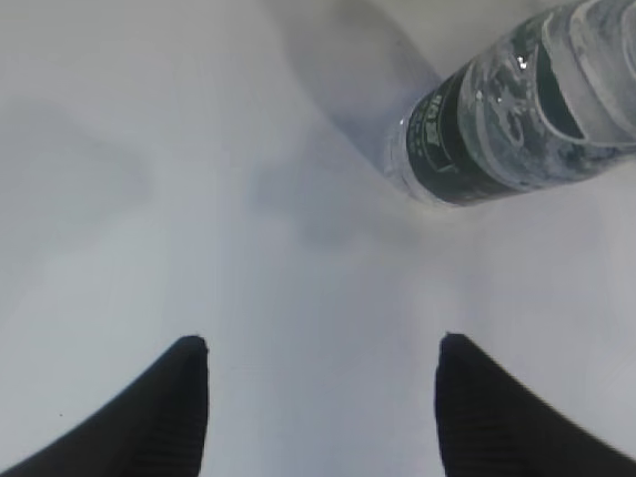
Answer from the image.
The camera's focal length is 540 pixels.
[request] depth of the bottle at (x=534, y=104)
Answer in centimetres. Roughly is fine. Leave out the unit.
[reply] 17
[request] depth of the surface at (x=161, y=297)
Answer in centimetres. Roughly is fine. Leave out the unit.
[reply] 26
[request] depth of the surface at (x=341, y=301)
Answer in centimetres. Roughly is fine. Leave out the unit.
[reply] 28
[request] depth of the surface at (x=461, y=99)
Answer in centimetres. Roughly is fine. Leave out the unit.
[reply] 21
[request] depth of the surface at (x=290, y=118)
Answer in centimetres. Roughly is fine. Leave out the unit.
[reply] 28
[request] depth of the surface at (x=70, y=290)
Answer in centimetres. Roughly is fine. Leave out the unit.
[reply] 25
